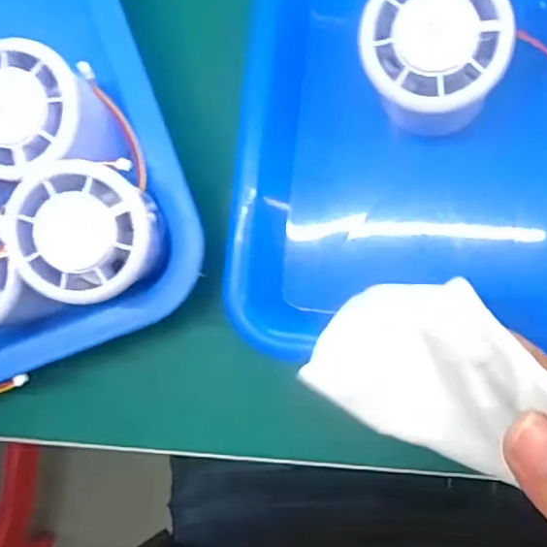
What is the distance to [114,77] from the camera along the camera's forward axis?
0.975ft

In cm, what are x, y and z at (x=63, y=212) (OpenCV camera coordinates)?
(-8.3, -2.4, 26.6)

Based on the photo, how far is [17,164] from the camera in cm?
27.6

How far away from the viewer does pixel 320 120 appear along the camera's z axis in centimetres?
30.2

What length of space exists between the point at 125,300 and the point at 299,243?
0.278ft

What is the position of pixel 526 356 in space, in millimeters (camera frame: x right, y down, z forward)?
(80, 26, 191)

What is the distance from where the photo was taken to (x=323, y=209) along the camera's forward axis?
30.3cm

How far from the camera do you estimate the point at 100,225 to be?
265 millimetres

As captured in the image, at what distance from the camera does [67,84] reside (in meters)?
0.272

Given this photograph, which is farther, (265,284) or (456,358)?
(265,284)

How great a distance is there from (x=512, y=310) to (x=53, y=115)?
212 mm

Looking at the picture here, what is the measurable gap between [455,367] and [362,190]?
0.113 metres

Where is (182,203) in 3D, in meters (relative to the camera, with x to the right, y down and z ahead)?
(-0.039, -0.031, 0.291)

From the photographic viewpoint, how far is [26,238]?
0.269 m

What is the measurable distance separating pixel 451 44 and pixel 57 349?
0.218 m

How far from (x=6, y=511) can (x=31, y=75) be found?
3.088 ft

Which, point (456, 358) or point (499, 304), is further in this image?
point (499, 304)

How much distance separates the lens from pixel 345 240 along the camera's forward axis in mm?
299

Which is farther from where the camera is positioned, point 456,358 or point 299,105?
point 299,105

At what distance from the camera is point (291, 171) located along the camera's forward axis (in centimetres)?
30.5

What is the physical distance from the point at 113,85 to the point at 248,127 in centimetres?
6.4
